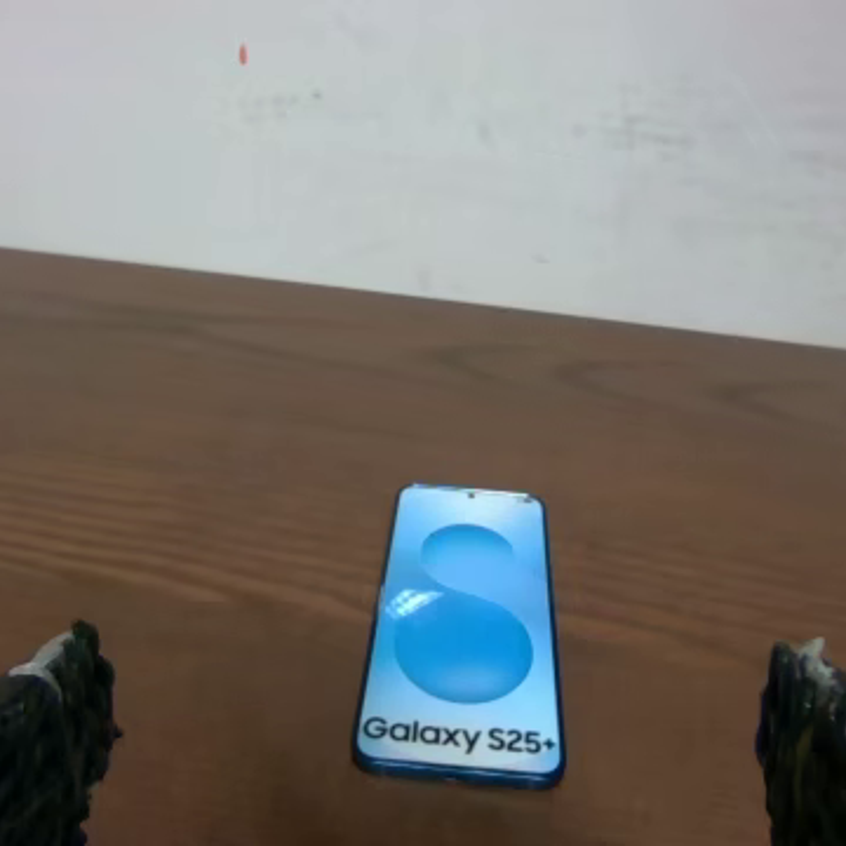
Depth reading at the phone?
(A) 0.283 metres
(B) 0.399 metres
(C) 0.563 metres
A

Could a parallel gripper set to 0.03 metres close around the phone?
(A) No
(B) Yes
A

